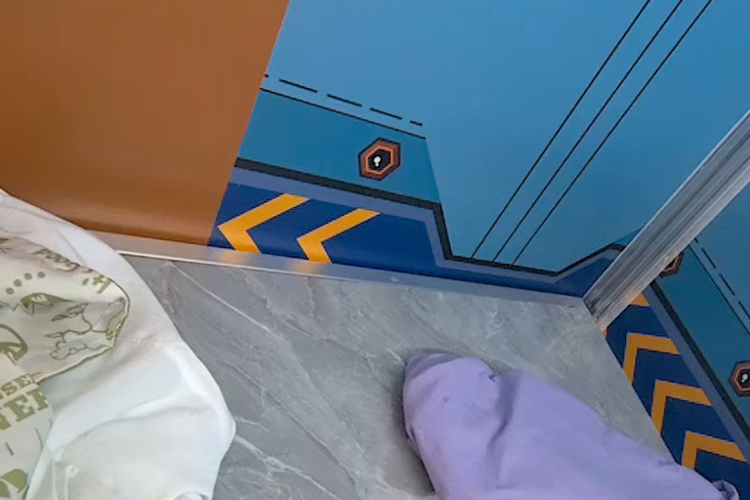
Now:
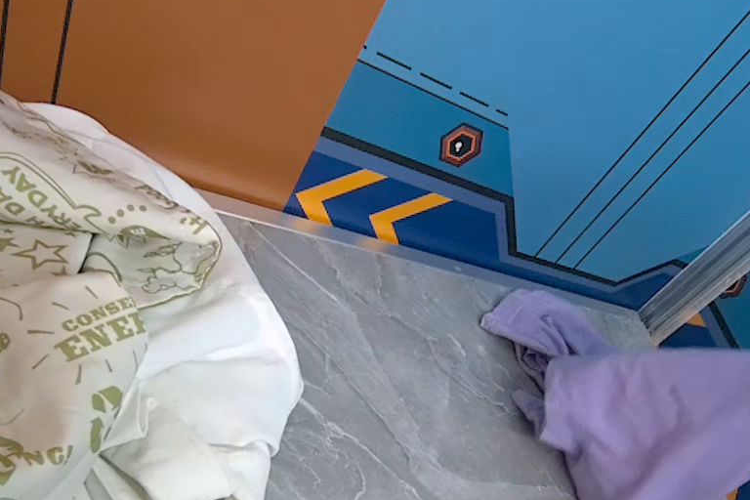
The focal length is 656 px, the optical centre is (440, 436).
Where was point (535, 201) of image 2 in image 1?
[463, 204]
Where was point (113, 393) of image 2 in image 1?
[17, 475]
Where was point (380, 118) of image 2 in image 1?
[293, 143]
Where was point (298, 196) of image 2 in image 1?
[221, 229]
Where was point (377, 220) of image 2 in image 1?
[305, 242]
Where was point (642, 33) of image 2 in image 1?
[546, 31]
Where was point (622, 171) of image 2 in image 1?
[547, 165]
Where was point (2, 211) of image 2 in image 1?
out of view
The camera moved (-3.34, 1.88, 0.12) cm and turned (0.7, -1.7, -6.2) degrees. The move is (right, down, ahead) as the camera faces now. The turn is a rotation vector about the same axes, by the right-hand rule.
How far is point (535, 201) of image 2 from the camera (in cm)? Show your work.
In image 1: (463, 204)
Lens distortion: small, but non-square pixels can throw off triangulation
Depth ≈ 73.9 cm
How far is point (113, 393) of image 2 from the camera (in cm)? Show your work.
In image 1: (17, 475)
Lens distortion: small
Without the rotation = (17, 475) rotated by (-0.7, 1.7, 6.2) degrees = (42, 438)
Disparity in x = 42 − 113 = -71 px
Pixels from centre = 42 − 440 = -398 px
Depth = (focal length × move right − pixels from centre × move ahead) ÷ disparity = (656 × (-3.34) − (-398) × 0.12) ÷ (-71) = (-2191.04 − (-47.76)) ÷ (-71) = -2143.28 ÷ (-71) = 30.2 cm
